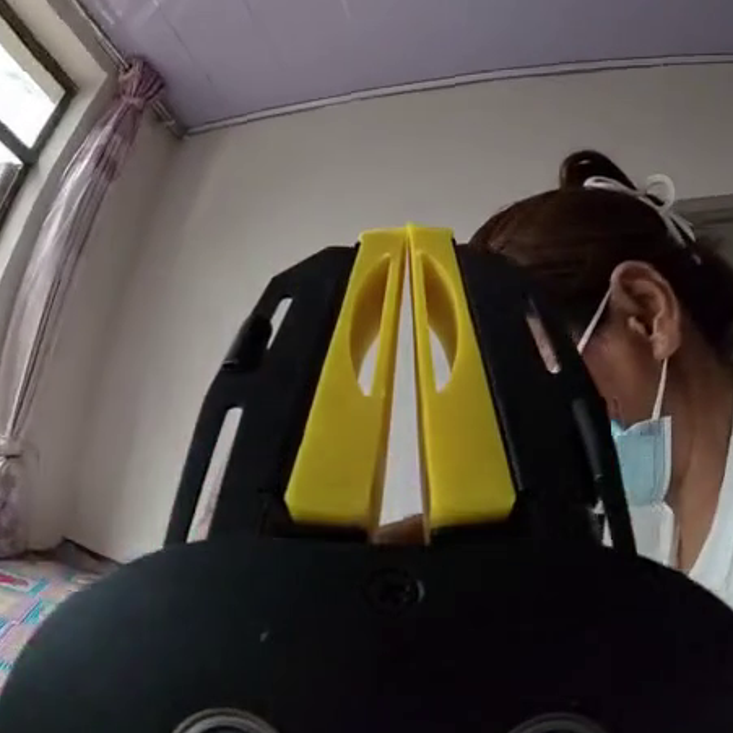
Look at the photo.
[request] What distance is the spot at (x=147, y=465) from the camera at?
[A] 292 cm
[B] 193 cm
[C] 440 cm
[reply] [B] 193 cm
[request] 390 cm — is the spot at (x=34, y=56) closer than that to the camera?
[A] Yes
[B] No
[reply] [A] Yes
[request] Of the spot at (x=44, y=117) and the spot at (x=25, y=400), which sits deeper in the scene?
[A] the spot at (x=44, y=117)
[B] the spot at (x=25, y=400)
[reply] [A] the spot at (x=44, y=117)
